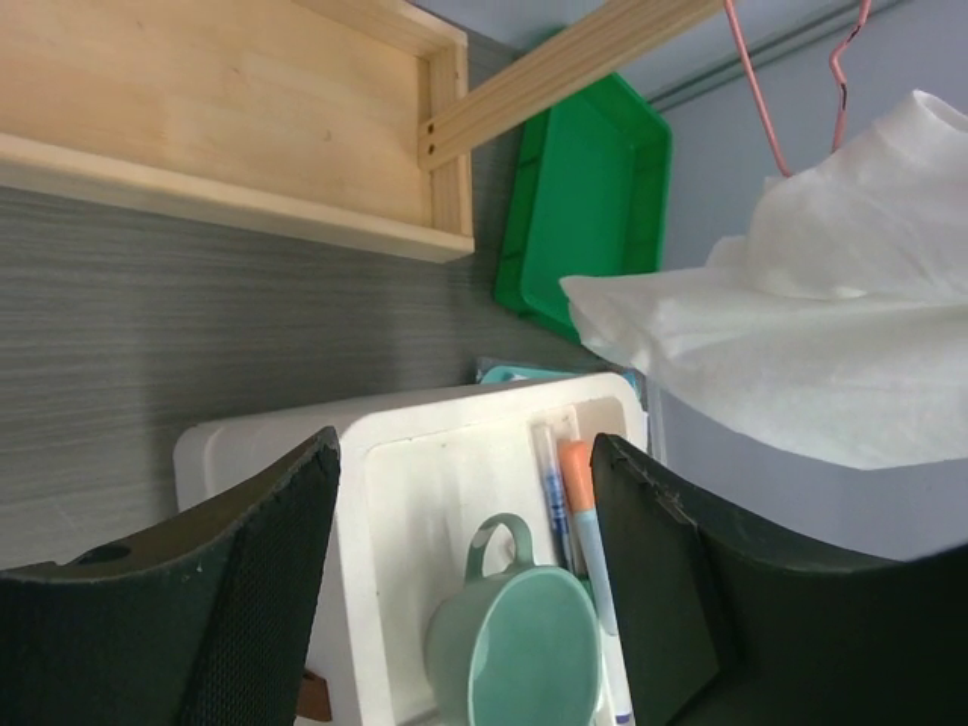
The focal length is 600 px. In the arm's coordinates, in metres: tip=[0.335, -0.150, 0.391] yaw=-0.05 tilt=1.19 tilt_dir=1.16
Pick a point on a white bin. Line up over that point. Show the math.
White bin: pixel (434, 460)
Going straight down, the gripper lands at: (135, 459)
Gap right in the image ~ 0.092 m
Gap up in the image ~ -0.002 m
Image right, in the arm's axes = (cos(yaw), sin(yaw)) = (cos(-0.05), sin(-0.05)) = (0.999, -0.050)
Image up, in the arm's axes = (-sin(yaw), cos(yaw)) = (0.050, 0.999)
Move = gap right * image right + gap up * image up = 0.092 * (0.999, -0.050) + (-0.002) * (0.050, 0.999) = (0.092, -0.007) m
Goal = tip + move = (0.335, -0.150) + (0.092, -0.007) = (0.427, -0.157) m
Distance to move = sqrt(0.092**2 + (-0.007)**2) = 0.092 m
Already lined up (within 0.02 m)? 0.092 >= 0.02, so no
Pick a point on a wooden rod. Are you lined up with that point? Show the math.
Wooden rod: pixel (623, 29)
Going straight down, the gripper lands at: (135, 459)
Gap right in the image ~ 0.232 m
Gap up in the image ~ 0.309 m
Image right, in the arm's axes = (cos(yaw), sin(yaw)) = (cos(-0.05), sin(-0.05)) = (0.999, -0.050)
Image up, in the arm's axes = (-sin(yaw), cos(yaw)) = (0.050, 0.999)
Move = gap right * image right + gap up * image up = 0.232 * (0.999, -0.050) + 0.309 * (0.050, 0.999) = (0.247, 0.297) m
Goal = tip + move = (0.335, -0.150) + (0.247, 0.297) = (0.582, 0.147) m
Distance to move = sqrt(0.247**2 + 0.297**2) = 0.386 m
Lined up (within 0.02 m)? 0.386 >= 0.02, so no
